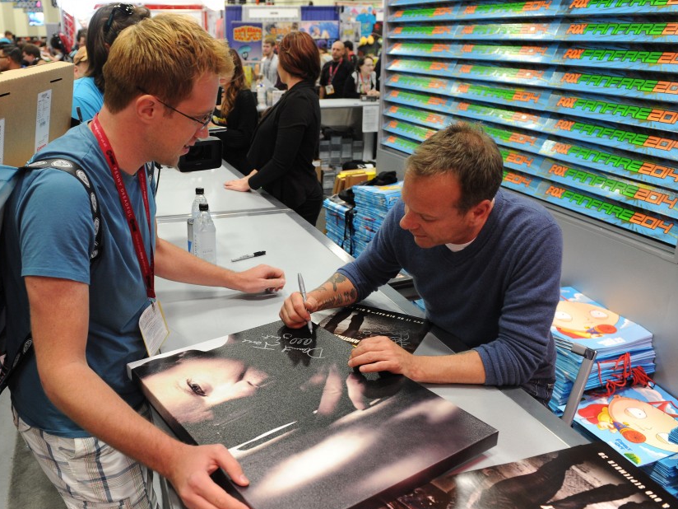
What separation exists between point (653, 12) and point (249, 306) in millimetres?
2082

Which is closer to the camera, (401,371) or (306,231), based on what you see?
(401,371)

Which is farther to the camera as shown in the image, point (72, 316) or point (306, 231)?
point (306, 231)

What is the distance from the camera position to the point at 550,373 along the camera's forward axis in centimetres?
168

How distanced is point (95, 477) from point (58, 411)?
18 centimetres

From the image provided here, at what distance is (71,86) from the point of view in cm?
183

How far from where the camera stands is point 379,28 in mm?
12007

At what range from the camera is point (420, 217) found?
1.50 m

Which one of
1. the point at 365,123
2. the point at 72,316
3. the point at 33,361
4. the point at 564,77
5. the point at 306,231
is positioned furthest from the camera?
the point at 365,123

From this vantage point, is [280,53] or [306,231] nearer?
[306,231]

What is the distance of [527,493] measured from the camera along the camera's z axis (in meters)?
0.98

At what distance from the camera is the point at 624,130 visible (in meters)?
2.70

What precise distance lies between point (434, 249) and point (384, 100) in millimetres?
3079

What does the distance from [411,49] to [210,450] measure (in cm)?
377

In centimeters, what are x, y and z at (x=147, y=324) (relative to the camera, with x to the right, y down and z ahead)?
(-45, 16, 135)

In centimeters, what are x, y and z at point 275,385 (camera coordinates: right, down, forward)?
(-13, 27, 122)

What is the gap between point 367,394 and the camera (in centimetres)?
120

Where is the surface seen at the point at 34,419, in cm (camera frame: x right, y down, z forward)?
(-68, 37, 127)

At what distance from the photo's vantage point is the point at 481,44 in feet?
11.6

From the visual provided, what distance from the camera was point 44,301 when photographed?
3.25 feet

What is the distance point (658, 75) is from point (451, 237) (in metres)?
1.67

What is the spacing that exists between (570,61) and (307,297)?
205 cm

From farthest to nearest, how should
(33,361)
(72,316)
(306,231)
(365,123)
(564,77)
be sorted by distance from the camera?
(365,123), (564,77), (306,231), (33,361), (72,316)
